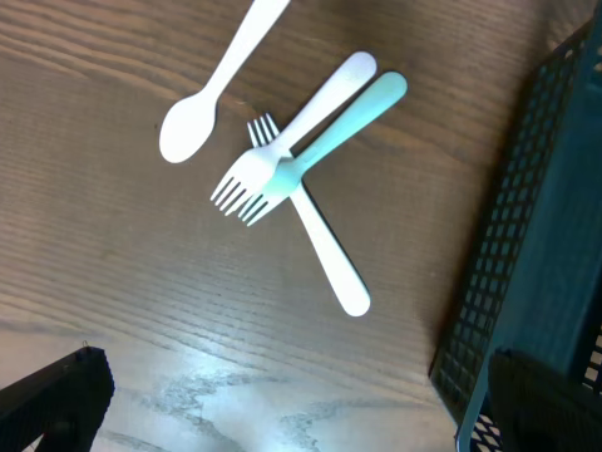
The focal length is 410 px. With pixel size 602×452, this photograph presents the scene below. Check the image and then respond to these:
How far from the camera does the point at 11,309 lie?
0.289 m

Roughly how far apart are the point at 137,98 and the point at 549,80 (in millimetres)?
288

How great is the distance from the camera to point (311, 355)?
305 mm

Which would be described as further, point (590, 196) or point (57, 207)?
point (590, 196)

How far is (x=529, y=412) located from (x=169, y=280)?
25.9 cm

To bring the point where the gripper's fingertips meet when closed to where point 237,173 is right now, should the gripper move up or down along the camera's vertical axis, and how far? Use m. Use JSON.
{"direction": "up", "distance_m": 0.070}

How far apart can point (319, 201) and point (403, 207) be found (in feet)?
0.210

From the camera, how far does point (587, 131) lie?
31.4cm

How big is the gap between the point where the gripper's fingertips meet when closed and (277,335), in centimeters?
21.3

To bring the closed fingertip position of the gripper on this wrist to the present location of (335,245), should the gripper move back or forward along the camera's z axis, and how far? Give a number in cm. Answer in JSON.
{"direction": "forward", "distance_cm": 20.9}

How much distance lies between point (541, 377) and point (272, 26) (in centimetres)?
29.2

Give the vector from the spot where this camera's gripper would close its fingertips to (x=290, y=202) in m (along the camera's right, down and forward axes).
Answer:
(-0.006, -0.051, 0.207)

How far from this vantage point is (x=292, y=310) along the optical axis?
0.303 metres

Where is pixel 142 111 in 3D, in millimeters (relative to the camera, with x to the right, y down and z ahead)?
(-116, -84, 295)

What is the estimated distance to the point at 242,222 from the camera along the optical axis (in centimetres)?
30.0

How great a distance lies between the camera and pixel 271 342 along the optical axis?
0.302m

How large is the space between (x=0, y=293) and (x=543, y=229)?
0.405 metres

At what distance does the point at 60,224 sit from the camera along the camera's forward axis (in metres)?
0.291

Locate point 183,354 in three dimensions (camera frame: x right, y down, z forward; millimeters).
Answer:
(-86, 95, 298)

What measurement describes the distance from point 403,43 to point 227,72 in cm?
13.4

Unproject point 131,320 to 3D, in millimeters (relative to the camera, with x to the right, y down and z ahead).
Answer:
(-124, 69, 295)

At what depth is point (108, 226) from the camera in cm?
29.4

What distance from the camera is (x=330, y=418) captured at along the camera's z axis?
0.306 metres

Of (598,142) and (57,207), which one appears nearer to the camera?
(57,207)
